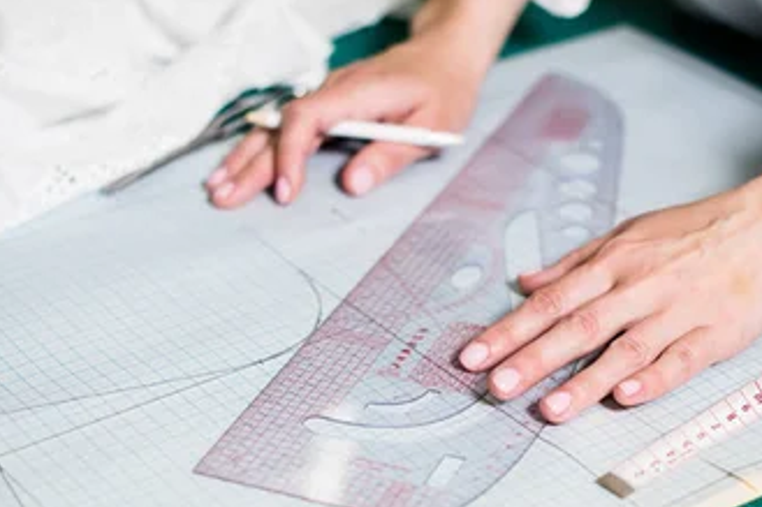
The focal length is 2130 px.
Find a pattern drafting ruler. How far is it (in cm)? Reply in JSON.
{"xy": [418, 325], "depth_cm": 119.7}
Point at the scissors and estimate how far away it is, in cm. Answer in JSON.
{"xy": [216, 128], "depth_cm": 135.5}
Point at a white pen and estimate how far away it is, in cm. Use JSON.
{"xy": [367, 130], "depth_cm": 132.5}
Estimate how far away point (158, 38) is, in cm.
138.8
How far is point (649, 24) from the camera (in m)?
1.57
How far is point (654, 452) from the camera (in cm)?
110.2
